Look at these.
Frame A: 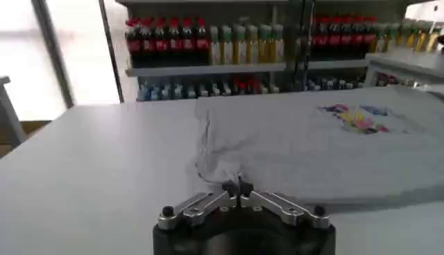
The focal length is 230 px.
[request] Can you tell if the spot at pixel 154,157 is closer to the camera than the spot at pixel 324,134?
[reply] Yep
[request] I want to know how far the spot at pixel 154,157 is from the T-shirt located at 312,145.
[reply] Best guess: 24.0 cm.
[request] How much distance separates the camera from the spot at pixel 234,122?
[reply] Looks like 44.0 cm.
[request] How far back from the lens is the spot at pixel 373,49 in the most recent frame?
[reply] I'd estimate 136.8 cm.
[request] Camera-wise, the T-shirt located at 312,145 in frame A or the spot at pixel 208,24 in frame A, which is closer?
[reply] Closer: the T-shirt located at 312,145 in frame A
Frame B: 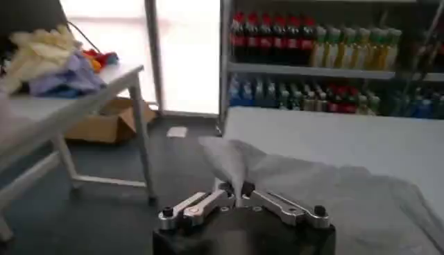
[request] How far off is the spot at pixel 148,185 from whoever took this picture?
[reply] The depth is 125.9 cm.
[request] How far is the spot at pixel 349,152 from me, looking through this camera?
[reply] Roughly 41.9 cm.
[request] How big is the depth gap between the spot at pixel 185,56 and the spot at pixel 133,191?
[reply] Roughly 55.1 cm farther from the camera.
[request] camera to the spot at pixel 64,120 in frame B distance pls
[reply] Looks like 58.1 cm.
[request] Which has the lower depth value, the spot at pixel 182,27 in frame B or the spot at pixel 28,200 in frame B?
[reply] That's the spot at pixel 28,200 in frame B.
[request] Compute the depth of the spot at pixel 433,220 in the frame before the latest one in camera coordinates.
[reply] It's 22.6 cm away.
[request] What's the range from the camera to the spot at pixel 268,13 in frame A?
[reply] Approximately 154.0 cm.
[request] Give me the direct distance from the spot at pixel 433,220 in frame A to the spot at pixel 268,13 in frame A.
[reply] About 158.5 cm, straight-line.
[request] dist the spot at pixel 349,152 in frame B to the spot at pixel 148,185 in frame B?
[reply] The distance is about 109.2 cm.
